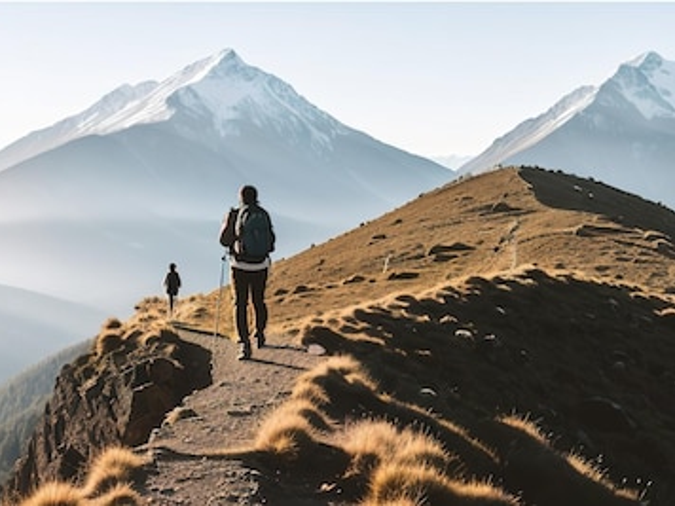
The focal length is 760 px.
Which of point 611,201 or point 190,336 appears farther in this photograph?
point 611,201

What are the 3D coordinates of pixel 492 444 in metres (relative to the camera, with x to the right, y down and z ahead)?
(2.50, 3.10, 12.16)

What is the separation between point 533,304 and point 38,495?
18.3 m

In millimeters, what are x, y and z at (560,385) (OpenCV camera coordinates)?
(5695, 3402, 19062)

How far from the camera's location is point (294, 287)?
141 ft

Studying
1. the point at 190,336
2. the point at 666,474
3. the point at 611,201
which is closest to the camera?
the point at 666,474

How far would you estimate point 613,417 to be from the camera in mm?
17239

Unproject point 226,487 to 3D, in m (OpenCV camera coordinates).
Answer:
(-1.36, 2.92, 9.67)

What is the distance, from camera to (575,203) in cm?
6308

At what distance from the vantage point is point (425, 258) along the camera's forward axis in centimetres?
4445

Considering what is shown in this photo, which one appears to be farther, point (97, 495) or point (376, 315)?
point (376, 315)

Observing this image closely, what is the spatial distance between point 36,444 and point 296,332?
11413 mm

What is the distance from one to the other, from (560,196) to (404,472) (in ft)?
201

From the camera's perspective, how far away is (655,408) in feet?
63.9

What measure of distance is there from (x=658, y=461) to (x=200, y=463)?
9.98 metres

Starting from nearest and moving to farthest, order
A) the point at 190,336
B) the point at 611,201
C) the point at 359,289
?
the point at 190,336, the point at 359,289, the point at 611,201

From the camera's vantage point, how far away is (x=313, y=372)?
1439 cm

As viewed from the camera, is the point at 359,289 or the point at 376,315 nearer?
the point at 376,315

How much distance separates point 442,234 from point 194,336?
112 ft

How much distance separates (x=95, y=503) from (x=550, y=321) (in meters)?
17.1

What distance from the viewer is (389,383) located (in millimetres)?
15210

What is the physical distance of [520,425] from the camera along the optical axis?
517 inches

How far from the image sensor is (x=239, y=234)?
17346 millimetres
